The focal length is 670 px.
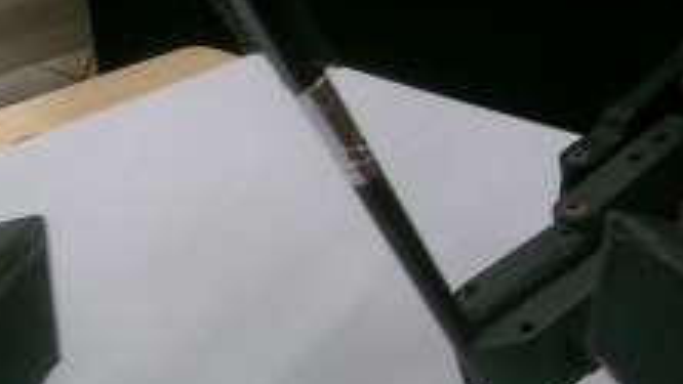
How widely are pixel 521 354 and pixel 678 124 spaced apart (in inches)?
3.39

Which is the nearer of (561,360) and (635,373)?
(635,373)

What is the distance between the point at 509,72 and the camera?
1.021 metres

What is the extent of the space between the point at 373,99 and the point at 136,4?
1.020 m

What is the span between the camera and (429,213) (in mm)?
400

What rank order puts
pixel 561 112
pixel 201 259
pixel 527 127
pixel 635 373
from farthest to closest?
pixel 561 112 > pixel 527 127 > pixel 201 259 > pixel 635 373

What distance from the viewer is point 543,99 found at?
0.994 metres

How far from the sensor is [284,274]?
1.105 feet

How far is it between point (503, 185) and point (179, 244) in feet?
0.684

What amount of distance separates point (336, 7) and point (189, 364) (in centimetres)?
99.4

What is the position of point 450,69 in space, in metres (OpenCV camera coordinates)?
(0.167, -0.193, 1.084)

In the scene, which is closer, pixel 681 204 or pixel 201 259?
pixel 681 204

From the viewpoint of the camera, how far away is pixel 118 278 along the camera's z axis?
1.052 ft

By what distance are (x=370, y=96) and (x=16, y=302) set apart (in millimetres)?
479

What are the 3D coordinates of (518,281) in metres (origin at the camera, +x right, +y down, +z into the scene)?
(0.039, 0.020, 0.154)

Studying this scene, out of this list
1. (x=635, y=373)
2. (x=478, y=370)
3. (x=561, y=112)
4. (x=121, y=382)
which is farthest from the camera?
(x=561, y=112)

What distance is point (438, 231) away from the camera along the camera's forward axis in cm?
38.4

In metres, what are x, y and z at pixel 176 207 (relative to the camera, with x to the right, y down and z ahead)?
(-0.096, 0.009, 0.381)

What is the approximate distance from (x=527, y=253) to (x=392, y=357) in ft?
0.478

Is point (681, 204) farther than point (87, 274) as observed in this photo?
No

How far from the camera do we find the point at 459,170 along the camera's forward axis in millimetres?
451

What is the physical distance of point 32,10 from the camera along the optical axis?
161.7 centimetres

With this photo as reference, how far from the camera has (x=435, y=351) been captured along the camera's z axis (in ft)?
0.988
